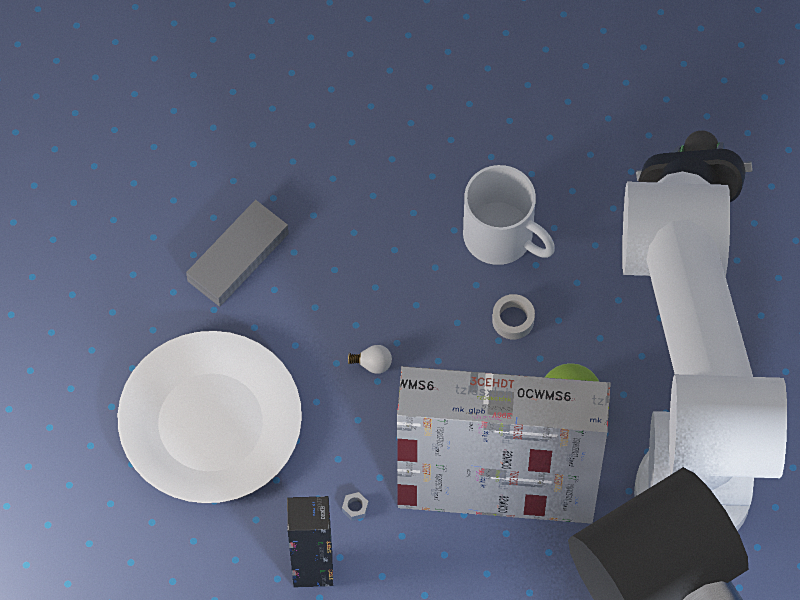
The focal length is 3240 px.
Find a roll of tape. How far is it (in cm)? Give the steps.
Location: (517, 303)
Edges: (513, 294), (513, 338)
Apparent span = 338 - 294 = 44 px
Real span ≈ 5.1 cm
Distance from the camera = focal length · real span / apparent span = 3240 · 5.1 / 44 = 375.5 cm
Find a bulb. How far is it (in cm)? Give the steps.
Location: (373, 359)
Edges: (348, 359), (391, 359)
Apparent span = 391 - 348 = 43 px
Real span ≈ 4.9 cm
Distance from the camera = focal length · real span / apparent span = 3240 · 4.9 / 43 = 369.2 cm
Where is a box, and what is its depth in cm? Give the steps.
Location: (500, 444)
Edges: (397, 436), (603, 453)
Apparent span = √((603 - 397)² + (453 - 436)²) = 207 px
Real span ≈ 21.4 cm
Distance from the camera = focal length · real span / apparent span = 3240 · 21.4 / 207 = 335.0 cm
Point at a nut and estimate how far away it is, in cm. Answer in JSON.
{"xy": [352, 499], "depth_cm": 355.1}
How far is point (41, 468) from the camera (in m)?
3.574
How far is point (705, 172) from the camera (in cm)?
345.8
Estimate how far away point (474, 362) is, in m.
3.622
